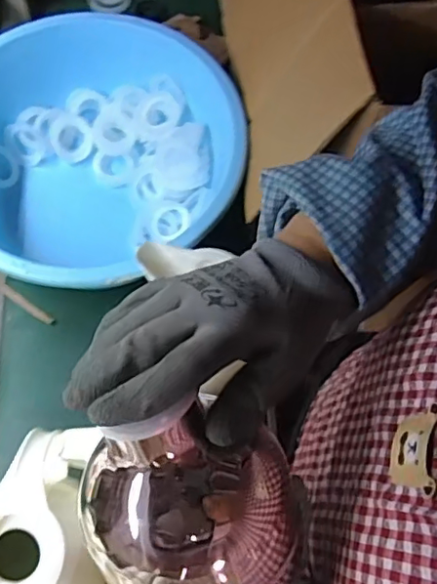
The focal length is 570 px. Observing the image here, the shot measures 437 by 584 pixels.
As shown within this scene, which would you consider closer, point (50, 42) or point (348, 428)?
point (348, 428)

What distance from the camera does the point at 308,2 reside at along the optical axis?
25.43 inches

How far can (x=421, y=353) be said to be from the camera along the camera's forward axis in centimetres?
33.5

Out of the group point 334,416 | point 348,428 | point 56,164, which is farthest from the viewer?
point 56,164

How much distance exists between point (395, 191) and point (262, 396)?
0.149m

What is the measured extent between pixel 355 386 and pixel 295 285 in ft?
0.418

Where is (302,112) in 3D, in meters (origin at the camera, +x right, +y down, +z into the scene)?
(0.088, -0.193, 0.638)

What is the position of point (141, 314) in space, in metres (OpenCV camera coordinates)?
(-0.045, 0.013, 0.320)

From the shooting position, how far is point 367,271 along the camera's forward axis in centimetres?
33.8

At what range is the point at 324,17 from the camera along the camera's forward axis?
0.615 meters

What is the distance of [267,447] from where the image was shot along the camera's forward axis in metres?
0.346

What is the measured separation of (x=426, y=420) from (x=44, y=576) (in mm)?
329

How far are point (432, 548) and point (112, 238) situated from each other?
23.07 inches

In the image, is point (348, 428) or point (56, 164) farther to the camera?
point (56, 164)

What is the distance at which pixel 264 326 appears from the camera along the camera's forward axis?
0.307m

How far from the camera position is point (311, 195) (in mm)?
355

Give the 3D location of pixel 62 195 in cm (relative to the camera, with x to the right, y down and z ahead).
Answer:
(-22.3, -13.5, 79.5)

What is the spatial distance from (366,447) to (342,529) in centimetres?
5.0

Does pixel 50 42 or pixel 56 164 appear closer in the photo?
pixel 50 42

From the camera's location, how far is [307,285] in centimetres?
32.7

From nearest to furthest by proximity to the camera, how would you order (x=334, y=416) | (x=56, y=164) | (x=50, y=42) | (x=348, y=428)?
(x=348, y=428) → (x=334, y=416) → (x=50, y=42) → (x=56, y=164)

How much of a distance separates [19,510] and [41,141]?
524 millimetres

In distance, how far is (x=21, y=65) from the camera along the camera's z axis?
73.3 cm
